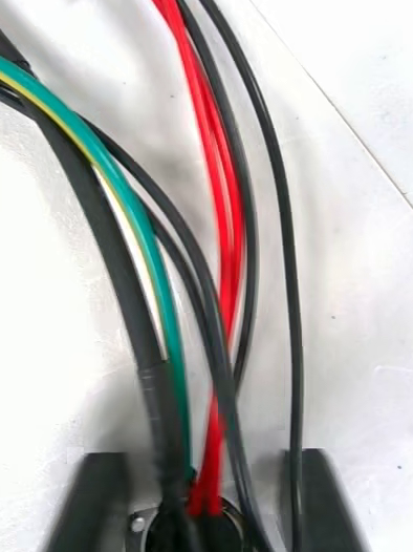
### The surface at (351, 16) from the surface at (130, 108), distance? (Unit: m)
0.050

### At what distance from the camera does the surface at (31, 169) appear? (Unit: m)
0.086

### Need depth of the surface at (313, 304) from the camera. (Unit: m)
0.092

### Estimate depth: the surface at (264, 49). (Unit: m)
0.084

